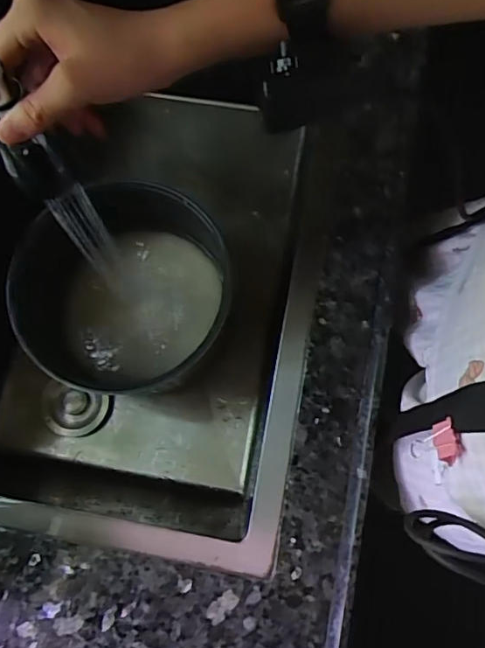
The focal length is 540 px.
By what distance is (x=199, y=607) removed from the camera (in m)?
0.447

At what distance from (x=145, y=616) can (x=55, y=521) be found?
10.8 cm

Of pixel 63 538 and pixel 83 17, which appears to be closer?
pixel 83 17

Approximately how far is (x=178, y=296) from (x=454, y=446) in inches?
15.94

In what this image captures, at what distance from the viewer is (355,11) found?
296mm

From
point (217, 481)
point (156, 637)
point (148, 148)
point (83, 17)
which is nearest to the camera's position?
point (83, 17)

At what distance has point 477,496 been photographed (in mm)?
344

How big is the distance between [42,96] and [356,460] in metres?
0.357

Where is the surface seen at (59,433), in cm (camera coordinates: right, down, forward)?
(-22.2, 13.3, 66.5)

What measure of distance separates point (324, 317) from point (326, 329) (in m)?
0.011

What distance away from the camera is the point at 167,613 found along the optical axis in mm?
448

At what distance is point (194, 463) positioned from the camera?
65.9 centimetres

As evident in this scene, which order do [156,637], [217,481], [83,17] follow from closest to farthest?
[83,17] < [156,637] < [217,481]

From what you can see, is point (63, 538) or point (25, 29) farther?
point (63, 538)

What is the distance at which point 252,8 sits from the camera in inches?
11.55

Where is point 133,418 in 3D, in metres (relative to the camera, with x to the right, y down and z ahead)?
(-0.135, 0.116, 0.672)

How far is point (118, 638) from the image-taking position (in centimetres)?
44.5

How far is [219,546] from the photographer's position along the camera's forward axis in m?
0.460

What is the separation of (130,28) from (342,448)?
35.0cm

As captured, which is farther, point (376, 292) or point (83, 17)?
point (376, 292)

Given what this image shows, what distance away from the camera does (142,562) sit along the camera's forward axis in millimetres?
456

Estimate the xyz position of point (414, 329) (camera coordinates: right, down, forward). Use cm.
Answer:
(16.2, 0.5, 51.0)

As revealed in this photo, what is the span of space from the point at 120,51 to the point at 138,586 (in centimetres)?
39.8
